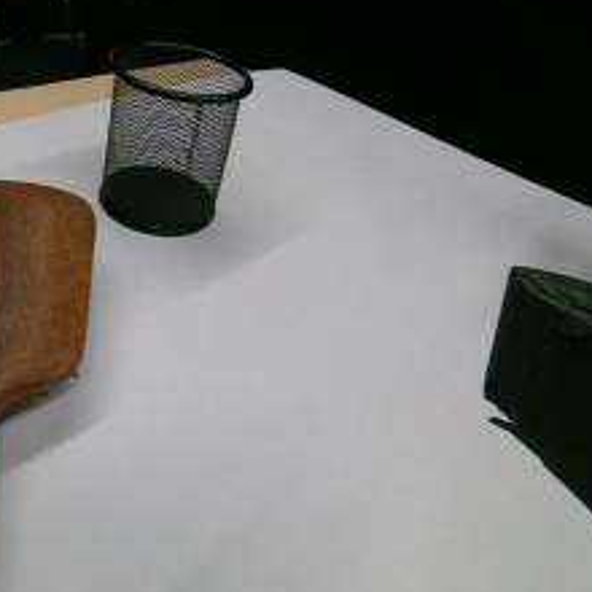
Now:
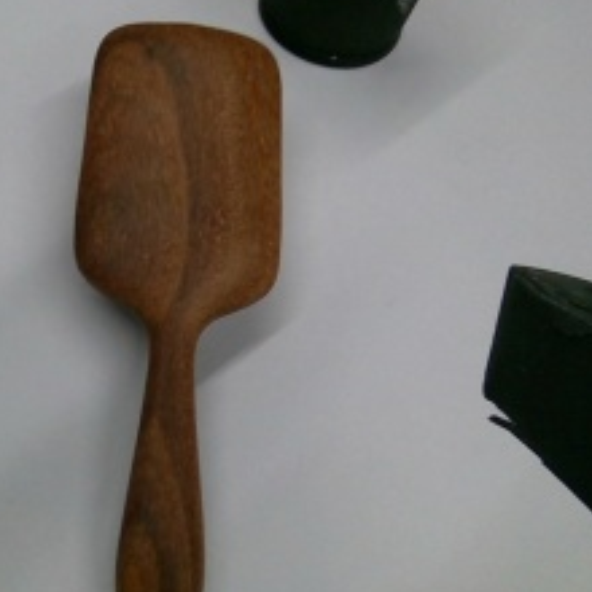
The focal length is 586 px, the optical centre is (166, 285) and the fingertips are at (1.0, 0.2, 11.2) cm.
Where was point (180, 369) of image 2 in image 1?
out of view
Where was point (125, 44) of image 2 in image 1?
out of view
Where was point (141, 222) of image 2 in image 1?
out of view
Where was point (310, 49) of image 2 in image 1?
[137, 222]
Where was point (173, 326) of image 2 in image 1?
out of view
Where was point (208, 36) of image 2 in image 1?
[33, 188]
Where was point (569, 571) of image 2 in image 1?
out of view
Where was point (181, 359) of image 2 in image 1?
out of view
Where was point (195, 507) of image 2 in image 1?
out of view
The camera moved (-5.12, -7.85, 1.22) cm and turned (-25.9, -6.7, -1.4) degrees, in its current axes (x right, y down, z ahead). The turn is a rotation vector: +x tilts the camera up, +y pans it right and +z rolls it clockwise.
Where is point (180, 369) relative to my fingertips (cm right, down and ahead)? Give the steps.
Same point in image 1: out of view, so can't triangulate
Depth by eye ~ 21.4 cm
Right of the camera = (x - centre x) * depth / focal length = (180 - 166) * 21.4 / 586 = 0.5 cm
Down from the camera = (y - centre y) * depth / focal length = (369 - 285) * 21.4 / 586 = 3.1 cm
From the fingertips = (right, down, depth) - fingertips = (0.5, 3.1, 21.4) - (1.0, 0.2, 11.2) = (-0.5, 2.9, 10.2) cm
Is that point where the fingertips would close? no
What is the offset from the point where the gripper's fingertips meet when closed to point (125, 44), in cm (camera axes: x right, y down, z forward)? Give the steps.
Same point in image 1: out of view, so can't triangulate
Depth by eye ~ 25.1 cm
Right of the camera = (x - centre x) * depth / focal length = (125 - 166) * 25.1 / 586 = -1.8 cm
Down from the camera = (y - centre y) * depth / focal length = (44 - 285) * 25.1 / 586 = -10.3 cm
From the fingertips = (right, down, depth) - fingertips = (-1.8, -10.3, 25.1) - (1.0, 0.2, 11.2) = (-2.8, -10.5, 13.9) cm
Is that point where the fingertips would close? no
